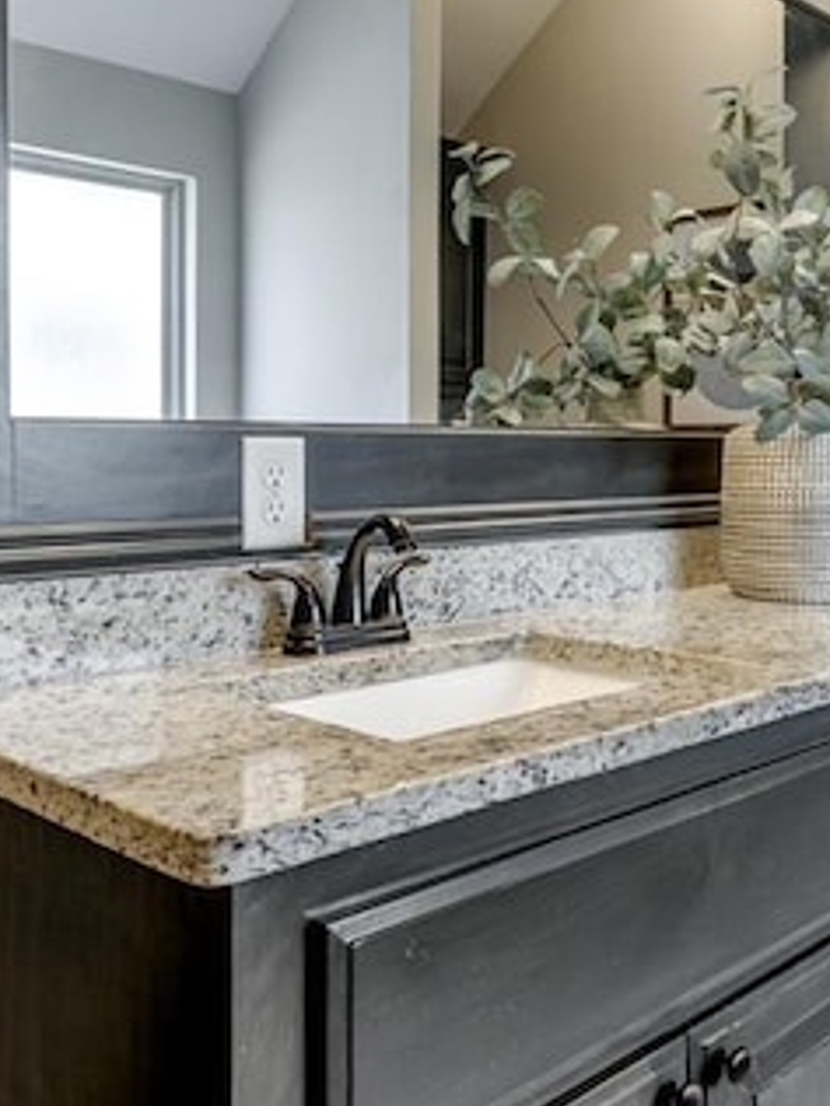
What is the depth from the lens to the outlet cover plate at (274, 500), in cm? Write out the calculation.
Opposite edges: (274, 434), (273, 552)
Real size across the view ≈ 12.9 cm
Apparent size = √((274 - 273)² + (552 - 434)²) = 118 px
Focal length ≈ 1190 px
Distance from the camera = focal length × real size / apparent size = 1190 × 12.9 / 118 = 130.1 cm
